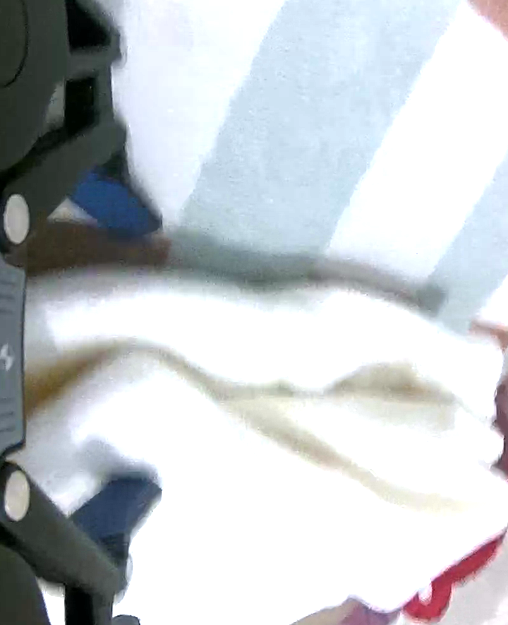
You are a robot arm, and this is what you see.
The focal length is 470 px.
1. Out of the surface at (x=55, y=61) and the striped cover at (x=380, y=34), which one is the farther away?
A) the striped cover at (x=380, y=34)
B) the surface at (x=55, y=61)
A) the striped cover at (x=380, y=34)
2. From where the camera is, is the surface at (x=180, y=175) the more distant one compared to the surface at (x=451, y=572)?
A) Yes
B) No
B) No
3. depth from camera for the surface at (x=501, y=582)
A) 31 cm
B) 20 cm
A) 31 cm
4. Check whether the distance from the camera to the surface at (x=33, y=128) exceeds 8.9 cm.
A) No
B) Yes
A) No
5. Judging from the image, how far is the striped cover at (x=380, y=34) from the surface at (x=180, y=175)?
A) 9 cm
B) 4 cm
A) 9 cm
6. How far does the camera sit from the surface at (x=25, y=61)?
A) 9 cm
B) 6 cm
B) 6 cm
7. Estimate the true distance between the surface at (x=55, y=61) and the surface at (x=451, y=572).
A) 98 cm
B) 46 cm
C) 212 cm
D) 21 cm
B) 46 cm
